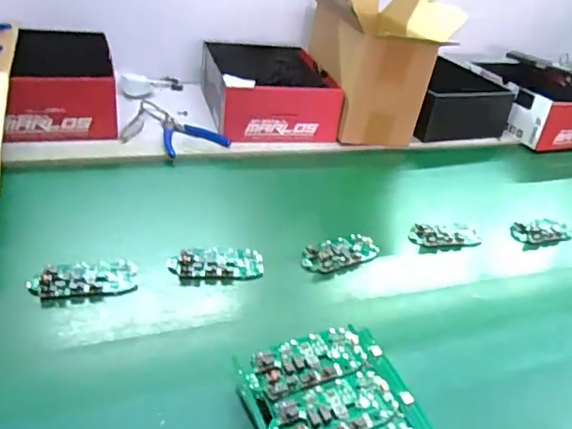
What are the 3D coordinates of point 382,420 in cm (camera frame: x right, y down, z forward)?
(7.0, 15.0, 39.4)

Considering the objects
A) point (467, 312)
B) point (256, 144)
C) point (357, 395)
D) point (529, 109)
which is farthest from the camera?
point (529, 109)

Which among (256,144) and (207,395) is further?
(256,144)

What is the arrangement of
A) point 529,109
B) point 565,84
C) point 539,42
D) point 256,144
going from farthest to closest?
point 539,42 → point 565,84 → point 529,109 → point 256,144

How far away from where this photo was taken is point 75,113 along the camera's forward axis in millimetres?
732

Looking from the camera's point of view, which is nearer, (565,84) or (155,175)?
(155,175)

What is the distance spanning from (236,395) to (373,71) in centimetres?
51.4

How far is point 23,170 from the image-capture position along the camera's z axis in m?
0.59

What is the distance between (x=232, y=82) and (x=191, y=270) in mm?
461

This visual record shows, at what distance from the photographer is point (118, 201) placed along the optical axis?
680 mm

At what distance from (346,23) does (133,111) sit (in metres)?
0.35

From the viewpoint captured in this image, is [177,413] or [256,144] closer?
[177,413]

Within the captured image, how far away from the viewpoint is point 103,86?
73.1 centimetres

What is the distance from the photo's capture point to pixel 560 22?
4.196 feet

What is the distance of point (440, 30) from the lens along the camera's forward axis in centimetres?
85.6

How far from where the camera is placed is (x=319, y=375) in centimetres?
41.9

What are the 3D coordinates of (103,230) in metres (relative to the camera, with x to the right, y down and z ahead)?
(-0.219, 0.019, 0.663)

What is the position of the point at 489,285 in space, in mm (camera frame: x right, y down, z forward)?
(238, 83, 628)

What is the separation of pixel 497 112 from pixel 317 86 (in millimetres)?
329

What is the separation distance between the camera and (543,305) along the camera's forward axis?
0.61m

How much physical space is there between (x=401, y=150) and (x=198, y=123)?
32.3 cm

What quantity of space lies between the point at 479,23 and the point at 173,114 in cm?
91.0

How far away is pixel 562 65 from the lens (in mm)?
1072
